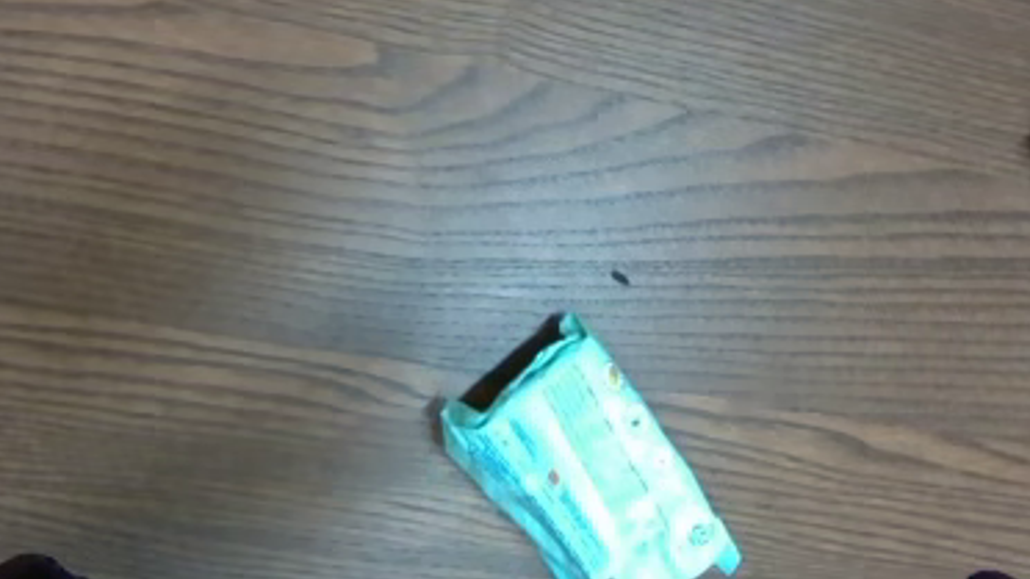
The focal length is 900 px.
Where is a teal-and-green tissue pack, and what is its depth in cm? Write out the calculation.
Pixel: (555, 439)
Edge pixels: (521, 528), (662, 435)
Size in pixels = √((662 - 521)² + (528 - 435)²) = 169 px
Physical size ≈ 6.5 cm
Depth = focal length × physical size / size in pixels = 900 × 6.5 / 169 = 34.6 cm
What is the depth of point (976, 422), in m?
0.406
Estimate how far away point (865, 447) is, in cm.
39.5
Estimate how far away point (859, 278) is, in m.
0.395
